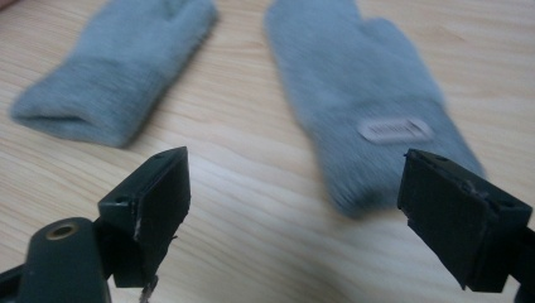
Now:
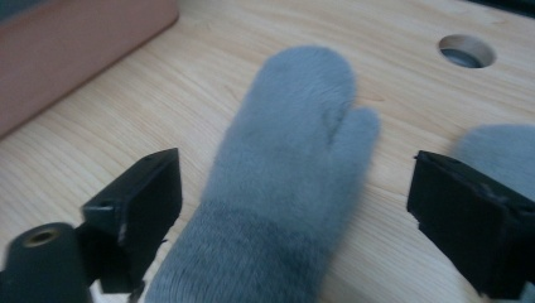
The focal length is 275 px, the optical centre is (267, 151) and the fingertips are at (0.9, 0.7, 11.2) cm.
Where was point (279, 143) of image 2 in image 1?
[126, 15]
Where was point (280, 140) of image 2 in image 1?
[126, 14]
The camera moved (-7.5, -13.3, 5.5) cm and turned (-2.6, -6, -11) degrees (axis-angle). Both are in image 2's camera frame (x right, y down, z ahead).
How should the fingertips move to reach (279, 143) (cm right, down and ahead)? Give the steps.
Match in image 1: (126, 15)
Lens distortion: small
With the camera's turn undone = (126, 15) rotated by (2.6, 6, 11) degrees = (186, -16)
Shift in y = -16 - 143 = -159 px
Pixels from centre = -16 - 151 = -167 px
Depth = (focal length * move down - pixels from centre * move ahead) / shift = (275 * (-13.3) - (-167) * 5.5) / (-159) = (-3657.5 - (-918.5)) / (-159) = -2739 / (-159) = 17.2 cm
Right of the camera = (x - centre x) * depth / focal length = (279 - 267) * 17.2 / 275 = 0.8 cm
Down from the camera = (y - centre y) * depth / focal length = (143 - 151) * 17.2 / 275 = -0.5 cm
From the fingertips = (right, down, depth) - fingertips = (0.8, -0.5, 17.2) - (0.9, 0.7, 11.2) = (-0.1, -1.2, 6.0) cm
Between the fingers? no
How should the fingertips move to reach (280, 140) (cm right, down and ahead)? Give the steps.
Match in image 1: (126, 14)
Lens distortion: small
With the camera's turn undone = (126, 14) rotated by (2.6, 6, 11) degrees = (186, -17)
Shift in y = -17 - 140 = -157 px
Pixels from centre = -17 - 151 = -168 px
Depth = (focal length * move down - pixels from centre * move ahead) / shift = (275 * (-13.3) - (-168) * 5.5) / (-157) = (-3657.5 - (-924)) / (-157) = -2733.5 / (-157) = 17.4 cm
Right of the camera = (x - centre x) * depth / focal length = (280 - 267) * 17.4 / 275 = 0.8 cm
Down from the camera = (y - centre y) * depth / focal length = (140 - 151) * 17.4 / 275 = -0.7 cm
From the fingertips = (right, down, depth) - fingertips = (0.8, -0.7, 17.4) - (0.9, 0.7, 11.2) = (-0.1, -1.4, 6.2) cm
Between the fingers? no
